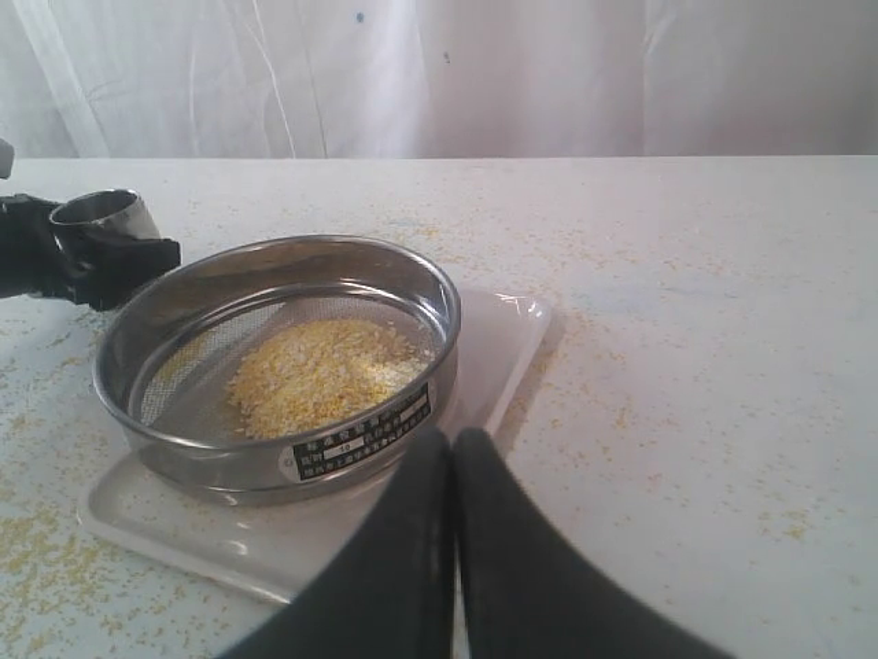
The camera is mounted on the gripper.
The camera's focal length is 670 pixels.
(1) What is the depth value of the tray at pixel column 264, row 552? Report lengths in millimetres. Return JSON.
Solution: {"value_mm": 320}
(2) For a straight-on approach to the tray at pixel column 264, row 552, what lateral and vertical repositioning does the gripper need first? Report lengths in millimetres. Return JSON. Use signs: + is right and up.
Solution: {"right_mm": -81, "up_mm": -148}
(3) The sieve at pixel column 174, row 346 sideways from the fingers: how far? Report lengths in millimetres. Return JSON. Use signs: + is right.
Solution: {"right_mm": -167}
